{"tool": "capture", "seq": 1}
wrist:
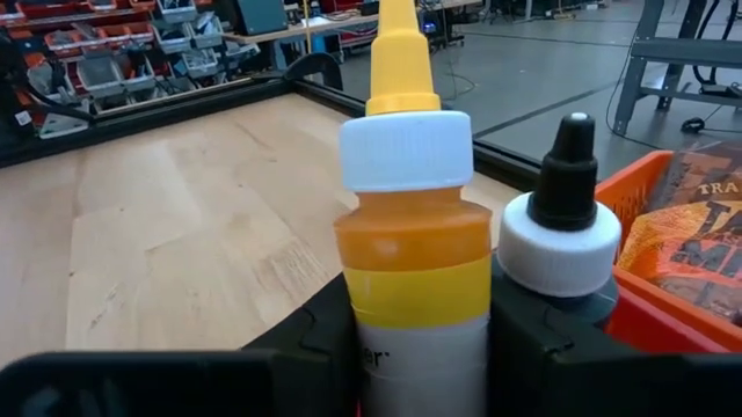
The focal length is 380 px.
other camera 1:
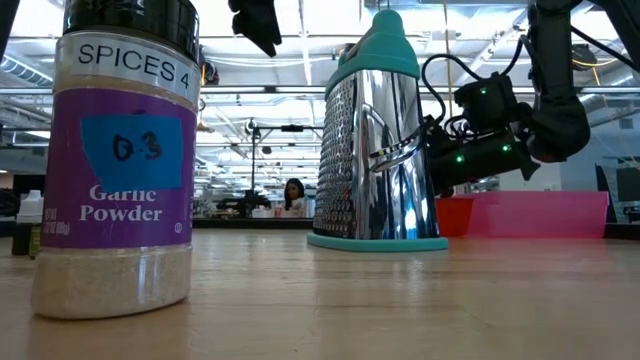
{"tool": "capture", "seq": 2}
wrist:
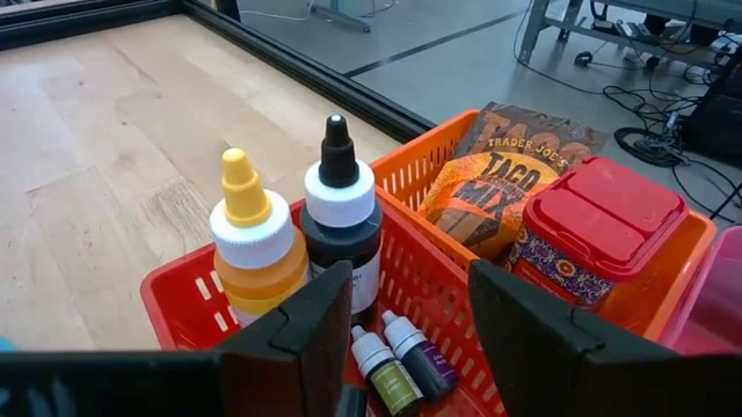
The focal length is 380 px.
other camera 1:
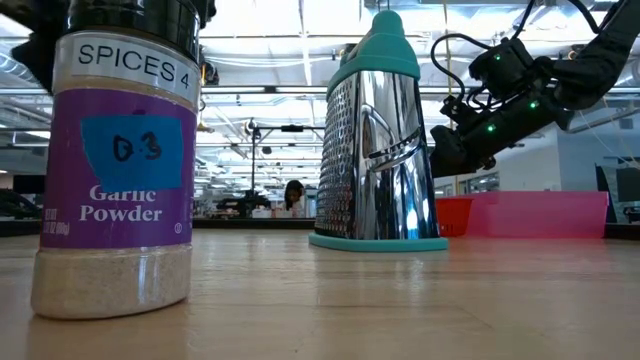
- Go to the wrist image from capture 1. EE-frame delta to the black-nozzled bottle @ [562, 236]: Right 3.3 cm, up 2.0 cm and back 1.8 cm
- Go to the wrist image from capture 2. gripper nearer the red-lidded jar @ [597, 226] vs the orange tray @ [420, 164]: The red-lidded jar
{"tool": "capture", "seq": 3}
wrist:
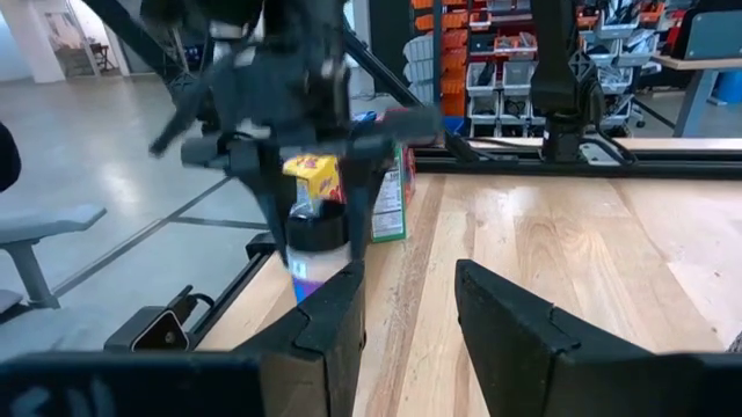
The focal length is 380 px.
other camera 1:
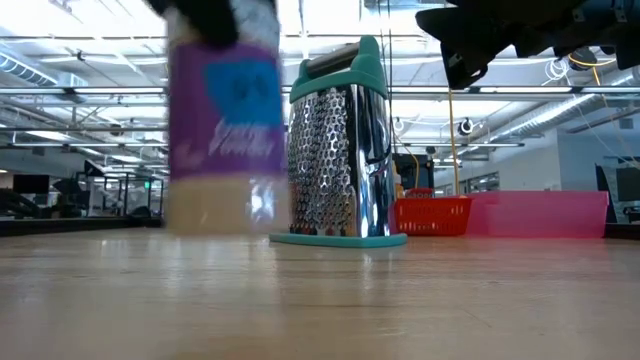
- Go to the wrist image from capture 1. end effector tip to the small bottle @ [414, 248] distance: 4.5 cm
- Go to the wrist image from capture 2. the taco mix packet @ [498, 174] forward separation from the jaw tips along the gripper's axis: 12.9 cm
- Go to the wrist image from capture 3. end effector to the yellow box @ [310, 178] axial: 22.4 cm
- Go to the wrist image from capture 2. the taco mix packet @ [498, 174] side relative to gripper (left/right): Right
